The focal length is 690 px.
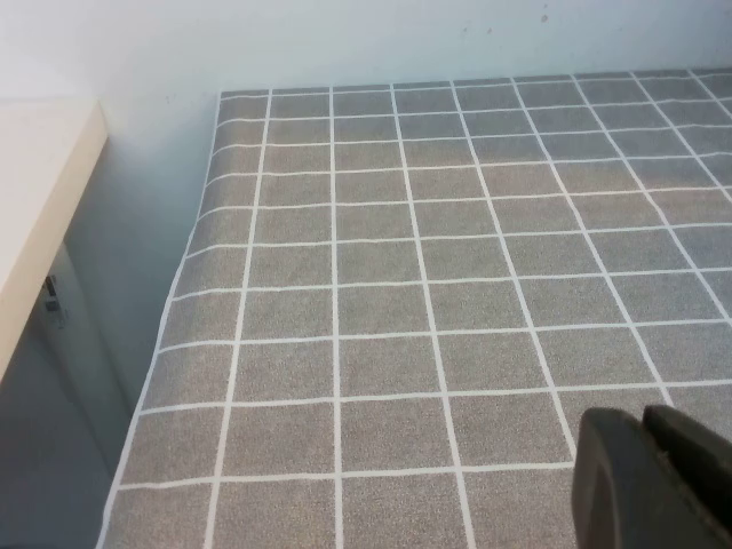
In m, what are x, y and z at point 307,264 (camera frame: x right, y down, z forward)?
(-0.032, -0.015, 0.402)

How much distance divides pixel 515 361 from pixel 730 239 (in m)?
0.17

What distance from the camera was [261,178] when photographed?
47.5cm

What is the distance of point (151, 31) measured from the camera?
547mm

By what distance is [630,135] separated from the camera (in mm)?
514

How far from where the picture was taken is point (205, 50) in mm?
561

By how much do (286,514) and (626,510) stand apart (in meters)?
0.22

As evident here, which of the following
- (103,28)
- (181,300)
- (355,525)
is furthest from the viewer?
(103,28)

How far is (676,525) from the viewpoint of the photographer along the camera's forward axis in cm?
7.6

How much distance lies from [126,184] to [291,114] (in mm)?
187

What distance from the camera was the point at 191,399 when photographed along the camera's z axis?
325 millimetres

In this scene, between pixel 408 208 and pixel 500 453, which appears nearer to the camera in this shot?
pixel 500 453

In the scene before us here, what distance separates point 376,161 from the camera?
0.49m

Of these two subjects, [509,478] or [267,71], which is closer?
[509,478]

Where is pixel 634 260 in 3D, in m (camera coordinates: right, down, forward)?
(0.157, -0.017, 0.402)

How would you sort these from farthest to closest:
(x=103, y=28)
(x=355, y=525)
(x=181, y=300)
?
(x=103, y=28), (x=181, y=300), (x=355, y=525)

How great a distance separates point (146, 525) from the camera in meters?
0.28

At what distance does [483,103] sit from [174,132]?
26.4 cm

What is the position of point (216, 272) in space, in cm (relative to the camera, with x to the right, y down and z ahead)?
(-8.3, -1.0, 39.7)

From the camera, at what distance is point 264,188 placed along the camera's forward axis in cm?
46.6

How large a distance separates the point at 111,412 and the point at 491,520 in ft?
2.04

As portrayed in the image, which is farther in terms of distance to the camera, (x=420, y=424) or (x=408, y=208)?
(x=408, y=208)

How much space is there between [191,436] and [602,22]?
1.549 feet
